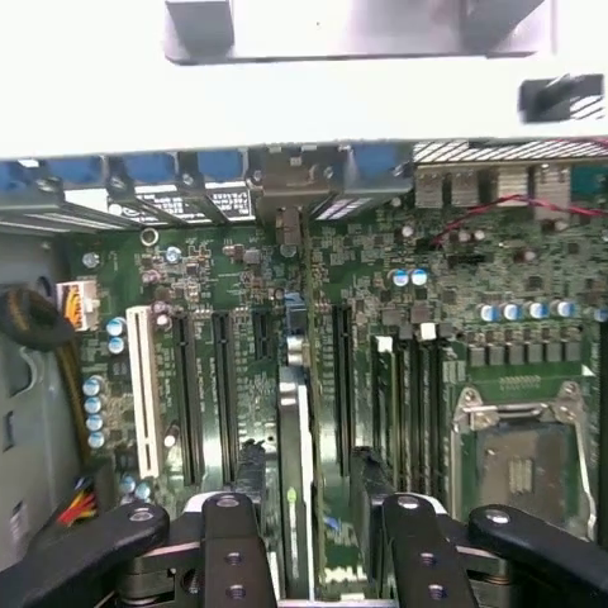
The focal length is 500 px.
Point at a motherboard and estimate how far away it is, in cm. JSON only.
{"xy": [426, 332], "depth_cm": 24.5}
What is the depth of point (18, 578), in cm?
7.8
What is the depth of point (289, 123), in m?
0.10
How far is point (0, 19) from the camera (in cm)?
25.6
